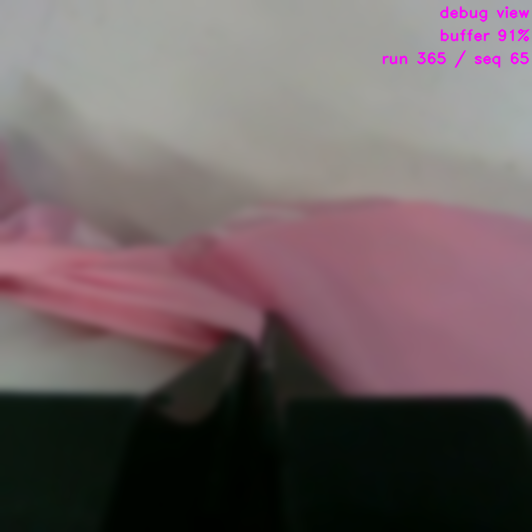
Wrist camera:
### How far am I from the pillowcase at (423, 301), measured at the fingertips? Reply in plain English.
Distance from the fingertips to the pillowcase at (423, 301): 9.0cm.

